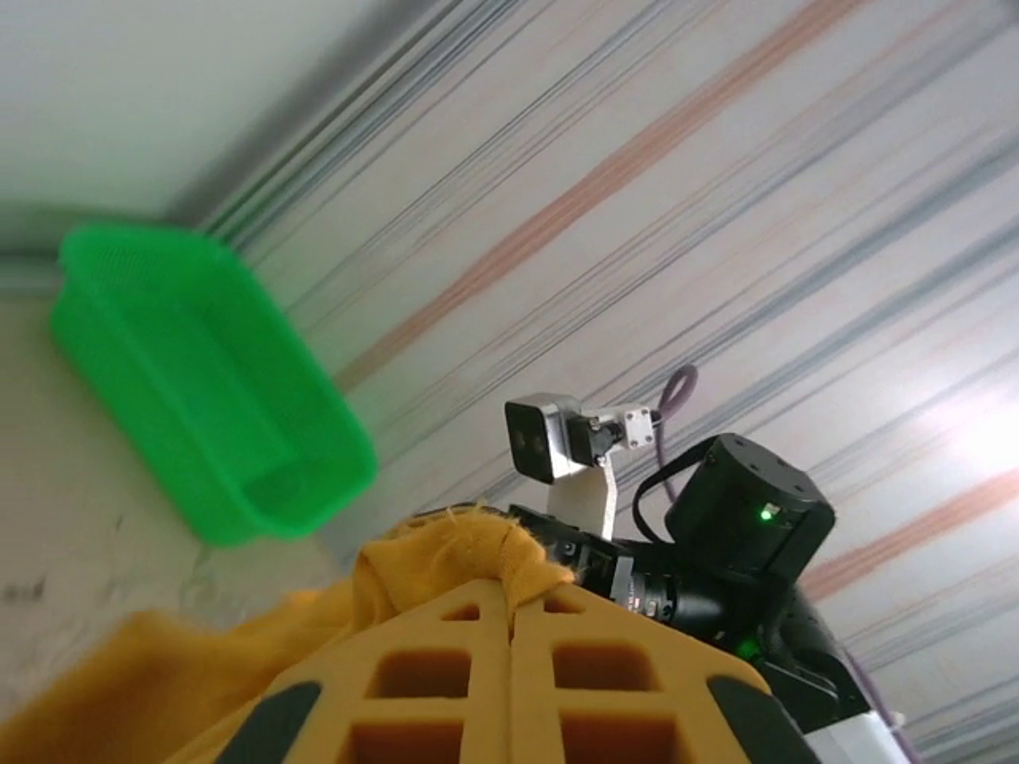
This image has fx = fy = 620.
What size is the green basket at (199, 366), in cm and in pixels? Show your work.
Actual size ≈ 37.1 cm
Opposite edges: (95, 226), (314, 527)
Apparent size = √((314 − 95)² + (527 − 226)²) = 372 px
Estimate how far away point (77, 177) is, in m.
0.665
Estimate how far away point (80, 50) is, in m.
0.532
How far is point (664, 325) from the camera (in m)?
0.715
